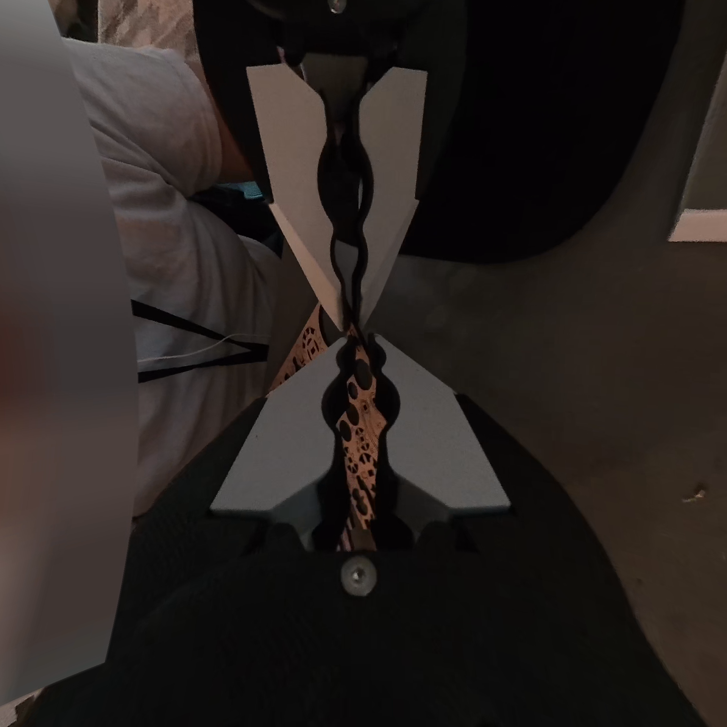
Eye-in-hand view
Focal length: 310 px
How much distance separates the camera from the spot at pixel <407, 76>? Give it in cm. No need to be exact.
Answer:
11
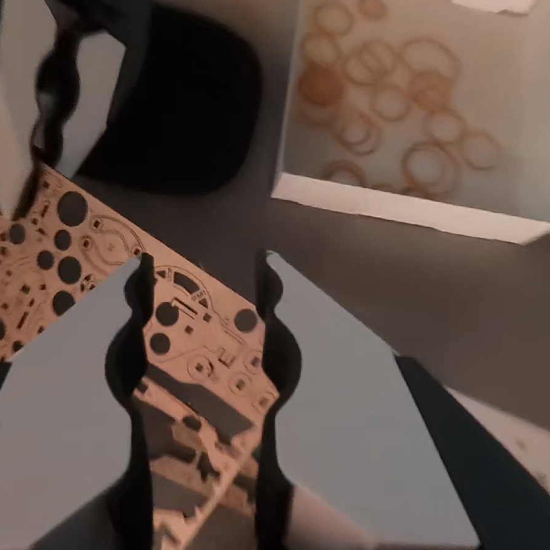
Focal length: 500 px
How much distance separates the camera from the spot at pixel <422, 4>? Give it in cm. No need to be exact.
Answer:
39
